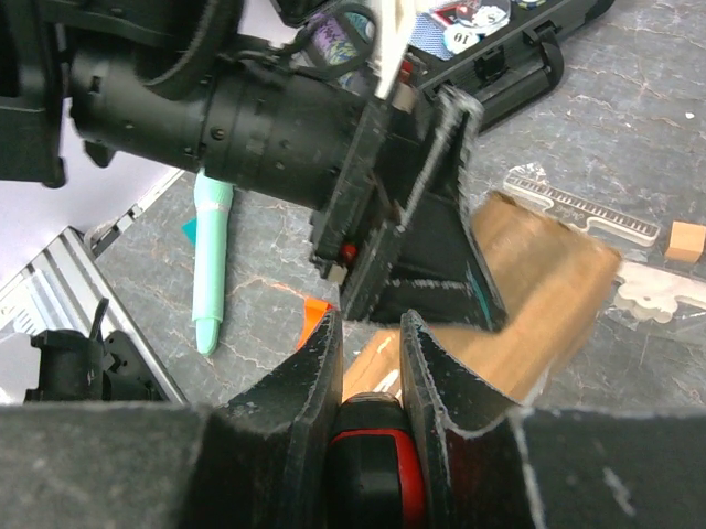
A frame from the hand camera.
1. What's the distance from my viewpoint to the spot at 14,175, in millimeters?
Its depth is about 180 mm.
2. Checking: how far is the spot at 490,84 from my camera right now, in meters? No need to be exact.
Its depth is about 0.51 m.
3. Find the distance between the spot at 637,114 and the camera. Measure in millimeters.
The depth is 463 mm.
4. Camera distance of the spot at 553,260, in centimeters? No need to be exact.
It's about 23 cm away.
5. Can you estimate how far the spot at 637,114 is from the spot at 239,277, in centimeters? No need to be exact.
Around 46 cm.
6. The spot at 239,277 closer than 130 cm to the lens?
yes
